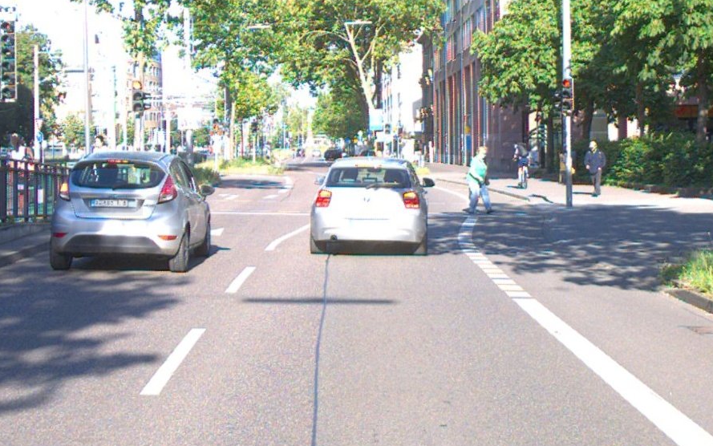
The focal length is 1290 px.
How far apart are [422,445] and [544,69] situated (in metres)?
49.4

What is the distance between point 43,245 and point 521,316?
28.6 ft

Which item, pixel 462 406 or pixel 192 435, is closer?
pixel 192 435

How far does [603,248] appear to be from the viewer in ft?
66.8

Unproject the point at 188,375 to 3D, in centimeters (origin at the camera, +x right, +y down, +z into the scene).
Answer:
(-114, 99, 890)

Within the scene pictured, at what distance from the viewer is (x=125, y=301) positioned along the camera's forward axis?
515 inches

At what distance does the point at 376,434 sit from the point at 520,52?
49181 millimetres

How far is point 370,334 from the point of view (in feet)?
36.1

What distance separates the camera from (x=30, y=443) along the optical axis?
6892 mm

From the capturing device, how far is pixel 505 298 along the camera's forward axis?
13793mm

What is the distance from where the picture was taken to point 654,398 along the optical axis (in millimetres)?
8262

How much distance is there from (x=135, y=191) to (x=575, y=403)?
8.59m

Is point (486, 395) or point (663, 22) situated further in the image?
point (663, 22)

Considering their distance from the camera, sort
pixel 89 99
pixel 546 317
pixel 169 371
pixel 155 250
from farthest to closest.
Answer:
pixel 89 99 > pixel 155 250 > pixel 546 317 > pixel 169 371

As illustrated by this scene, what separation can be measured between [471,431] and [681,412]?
1437 millimetres

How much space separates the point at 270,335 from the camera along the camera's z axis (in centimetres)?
1094

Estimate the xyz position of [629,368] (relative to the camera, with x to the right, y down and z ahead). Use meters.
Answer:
(1.97, 1.00, 9.37)

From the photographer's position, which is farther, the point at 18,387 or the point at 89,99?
the point at 89,99

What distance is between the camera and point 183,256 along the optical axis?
15826mm

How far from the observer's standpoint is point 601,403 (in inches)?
319

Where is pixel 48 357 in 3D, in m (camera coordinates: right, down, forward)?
(-2.28, 0.94, 9.70)

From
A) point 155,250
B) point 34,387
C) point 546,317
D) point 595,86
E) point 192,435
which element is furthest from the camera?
point 595,86

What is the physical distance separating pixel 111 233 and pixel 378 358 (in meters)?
6.53
